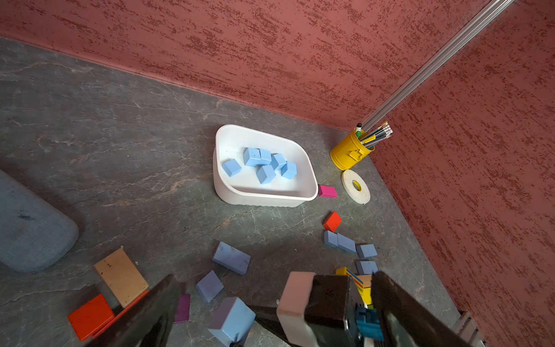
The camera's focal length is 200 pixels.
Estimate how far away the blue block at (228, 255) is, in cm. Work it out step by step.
Real size ~ 6.1 cm
Endpoints: (216, 250), (248, 265)
Size in pixels = sqrt((248 - 216)**2 + (265 - 250)**2) = 35 px
Depth = focal length * real size / size in pixels = 200 * 6.1 / 35 = 34.9 cm
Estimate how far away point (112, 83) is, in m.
0.40
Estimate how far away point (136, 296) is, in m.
0.23
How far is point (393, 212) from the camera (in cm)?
73.5
